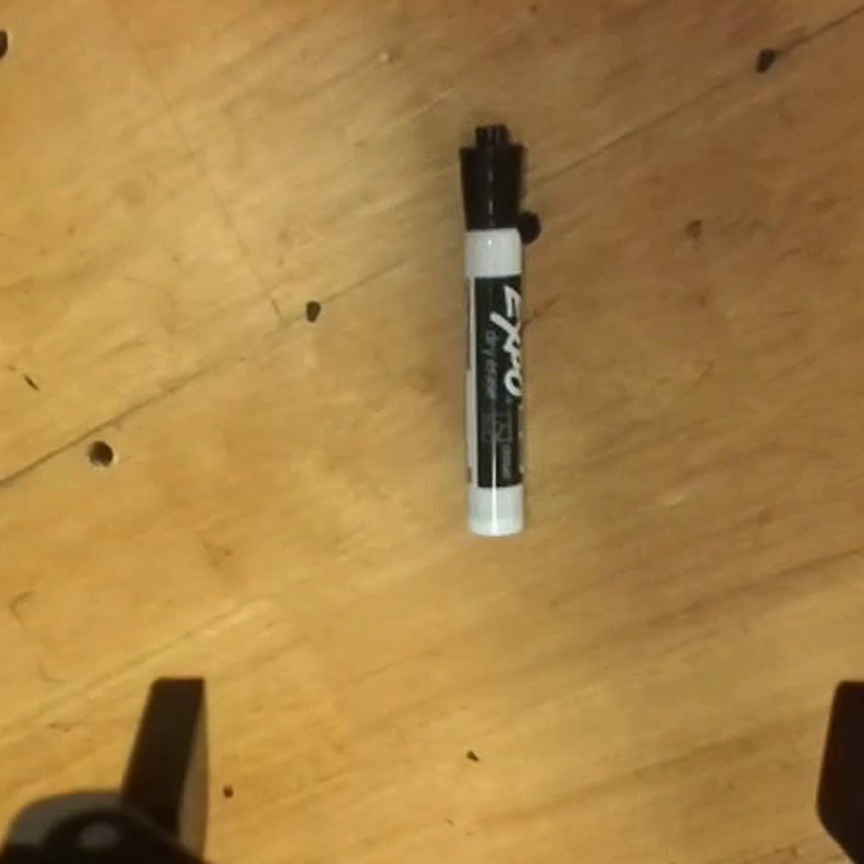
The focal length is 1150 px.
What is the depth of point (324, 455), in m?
0.38
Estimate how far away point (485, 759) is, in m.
0.41
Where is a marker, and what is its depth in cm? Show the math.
Location: (494, 334)
Endpoints: (490, 126), (497, 535)
Span in pixels = √((497 − 490)² + (535 − 126)²) = 409 px
Real span ≈ 12.1 cm
Depth = focal length × real span ÷ span in pixels = 1150 × 12.1 ÷ 409 = 34.0 cm
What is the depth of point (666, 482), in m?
0.36
